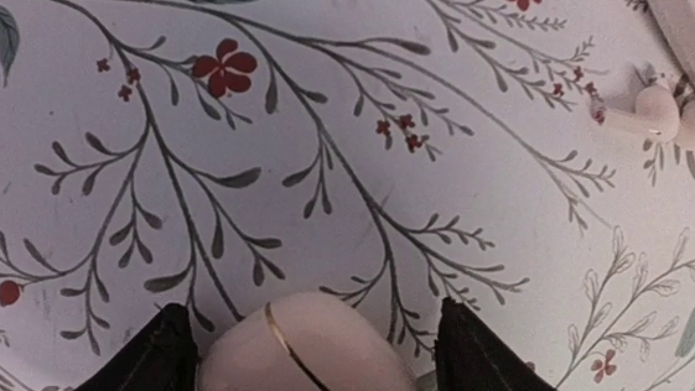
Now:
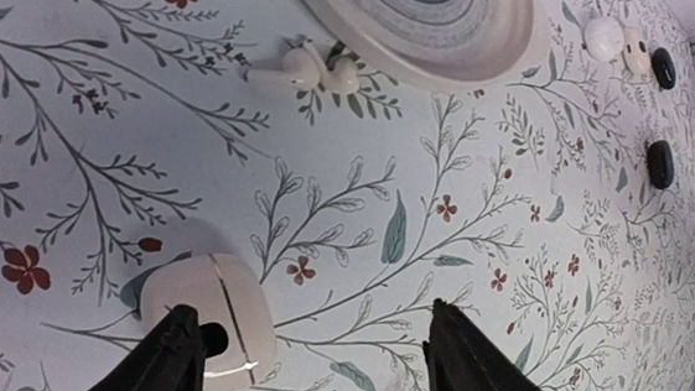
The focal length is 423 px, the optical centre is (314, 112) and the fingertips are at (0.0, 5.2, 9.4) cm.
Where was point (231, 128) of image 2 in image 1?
[575, 185]
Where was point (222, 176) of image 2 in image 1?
[557, 249]
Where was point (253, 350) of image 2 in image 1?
out of view
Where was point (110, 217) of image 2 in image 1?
[410, 298]
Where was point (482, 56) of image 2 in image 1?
out of view
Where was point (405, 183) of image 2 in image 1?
out of view
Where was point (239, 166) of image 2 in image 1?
[578, 237]
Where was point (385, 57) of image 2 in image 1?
out of view
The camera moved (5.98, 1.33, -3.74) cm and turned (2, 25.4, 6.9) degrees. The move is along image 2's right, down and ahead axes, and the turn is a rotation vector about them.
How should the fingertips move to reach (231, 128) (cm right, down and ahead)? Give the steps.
Match in image 1: (575, 185)
Lens distortion: too large to triangulate
Depth by eye ~ 16.8 cm
Right of the camera = (x - centre x) * depth / focal length = (231 - 314) * 16.8 / 423 = -3.3 cm
Down from the camera = (y - centre y) * depth / focal length = (128 - 112) * 16.8 / 423 = 0.6 cm
From the fingertips = (right, down, depth) - fingertips = (-3.3, 0.6, 16.8) - (0.0, 5.2, 9.4) = (-3.3, -4.6, 7.4) cm
Is that point where the fingertips would close? no
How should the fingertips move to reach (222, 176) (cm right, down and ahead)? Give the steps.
Match in image 1: (557, 249)
Lens distortion: too large to triangulate
Depth by eye ~ 16.2 cm
Right of the camera = (x - centre x) * depth / focal length = (222 - 314) * 16.2 / 423 = -3.5 cm
Down from the camera = (y - centre y) * depth / focal length = (176 - 112) * 16.2 / 423 = 2.5 cm
From the fingertips = (right, down, depth) - fingertips = (-3.5, 2.5, 16.2) - (0.0, 5.2, 9.4) = (-3.5, -2.7, 6.8) cm
Is that point where the fingertips would close? no
